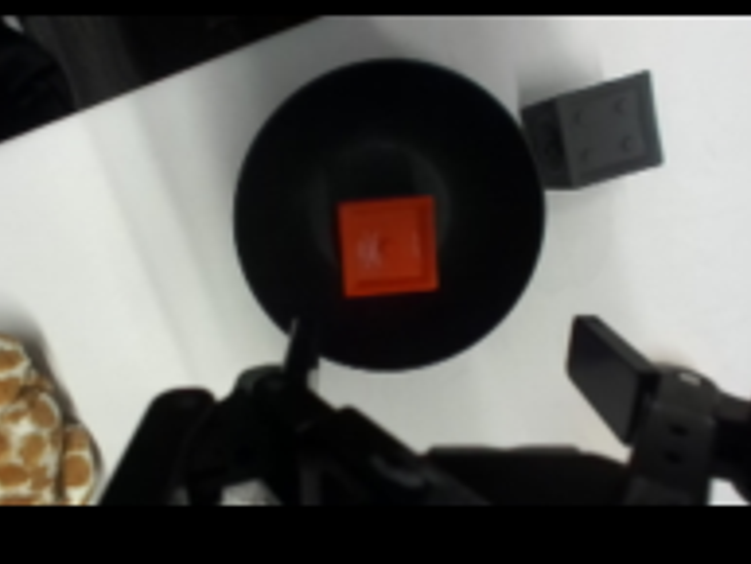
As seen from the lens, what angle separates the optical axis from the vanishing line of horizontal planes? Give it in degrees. 78
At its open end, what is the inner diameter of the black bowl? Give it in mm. 168
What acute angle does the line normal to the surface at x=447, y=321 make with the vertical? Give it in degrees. 63
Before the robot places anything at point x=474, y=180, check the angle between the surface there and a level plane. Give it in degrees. 57
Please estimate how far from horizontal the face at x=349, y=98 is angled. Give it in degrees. 69
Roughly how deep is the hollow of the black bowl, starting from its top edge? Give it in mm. 63
